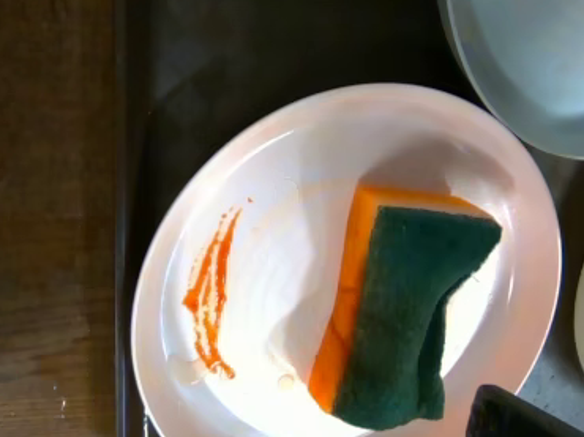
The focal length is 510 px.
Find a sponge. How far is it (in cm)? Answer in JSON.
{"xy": [423, 237], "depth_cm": 19.1}
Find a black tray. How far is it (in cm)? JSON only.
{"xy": [258, 29], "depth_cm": 18.9}
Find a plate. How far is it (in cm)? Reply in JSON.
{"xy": [387, 134], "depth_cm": 20.6}
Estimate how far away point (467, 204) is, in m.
0.209
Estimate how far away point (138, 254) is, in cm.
20.1
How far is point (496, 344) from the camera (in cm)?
24.6
